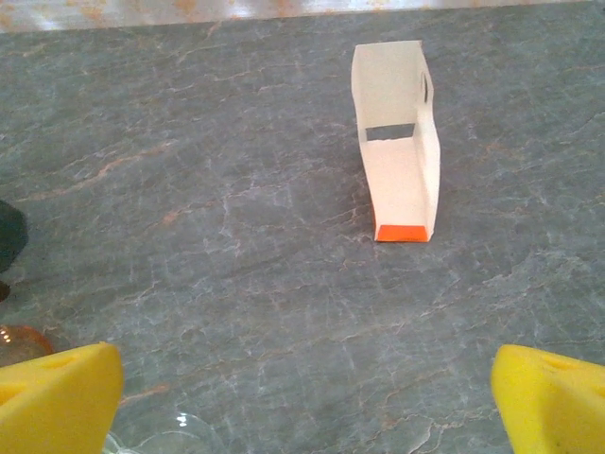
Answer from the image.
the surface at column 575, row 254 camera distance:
14 inches
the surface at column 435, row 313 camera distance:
13 inches
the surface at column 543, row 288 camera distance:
13 inches
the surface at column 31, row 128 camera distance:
19 inches
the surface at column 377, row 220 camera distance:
14 inches
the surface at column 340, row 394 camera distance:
12 inches
